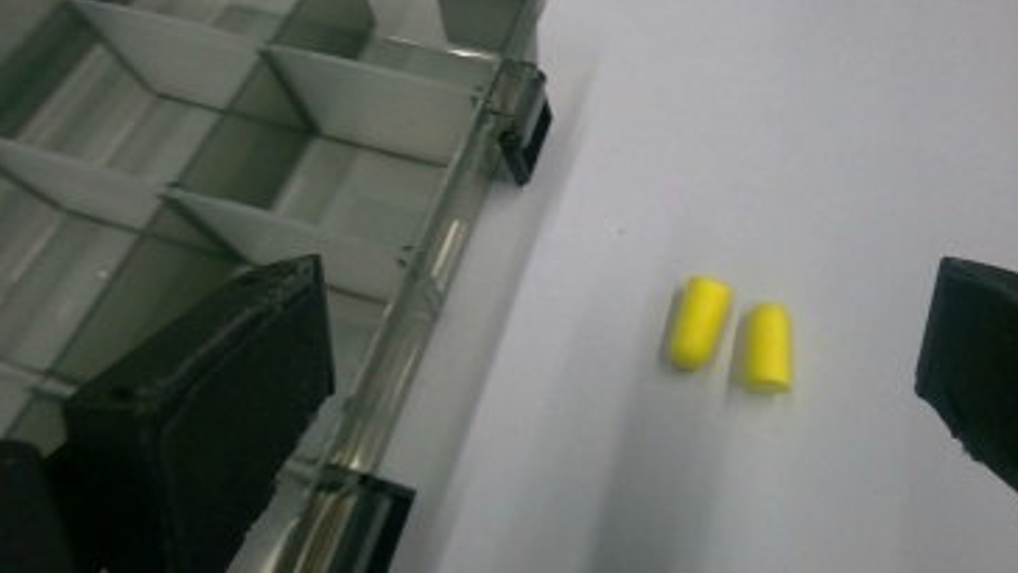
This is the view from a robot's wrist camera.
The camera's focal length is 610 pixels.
Give an estimate of the overall length of the small yellow cylindrical plug at <708, 294>.
-> 26 mm.
For my lab report, what is the width of the small yellow cylindrical plug at <708, 294>?
-> 13 mm.
please estimate depth for the smoky translucent plastic compartment box
A. 88 mm
B. 620 mm
C. 168 mm
D. 323 mm
-> C
How far from the camera would you say the small yellow cylindrical plug at <708, 294> is?
A. 753 mm
B. 357 mm
C. 170 mm
-> C
